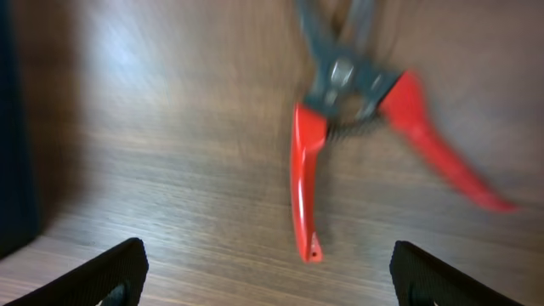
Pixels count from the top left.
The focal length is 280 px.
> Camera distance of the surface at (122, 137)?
0.186 metres
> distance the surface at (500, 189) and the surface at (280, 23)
0.160 metres
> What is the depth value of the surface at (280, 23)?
0.155 metres
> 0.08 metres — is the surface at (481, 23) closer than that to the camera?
No
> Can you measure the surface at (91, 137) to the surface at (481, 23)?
0.245 metres
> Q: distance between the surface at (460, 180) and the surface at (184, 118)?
0.172 metres
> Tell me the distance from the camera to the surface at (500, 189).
0.160 metres
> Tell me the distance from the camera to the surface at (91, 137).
0.190 metres
